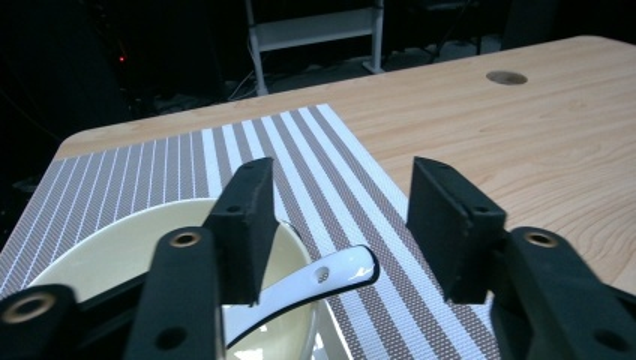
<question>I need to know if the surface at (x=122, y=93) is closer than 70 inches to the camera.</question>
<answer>yep</answer>
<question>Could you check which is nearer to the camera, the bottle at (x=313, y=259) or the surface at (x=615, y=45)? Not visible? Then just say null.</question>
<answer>null</answer>
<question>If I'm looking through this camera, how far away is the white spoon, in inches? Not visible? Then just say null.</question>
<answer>It's roughly 4.7 inches from the lens.</answer>
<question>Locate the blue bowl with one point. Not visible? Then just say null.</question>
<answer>null</answer>
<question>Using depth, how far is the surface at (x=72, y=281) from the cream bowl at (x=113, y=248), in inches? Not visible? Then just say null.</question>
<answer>Just about 0.8 inches.</answer>
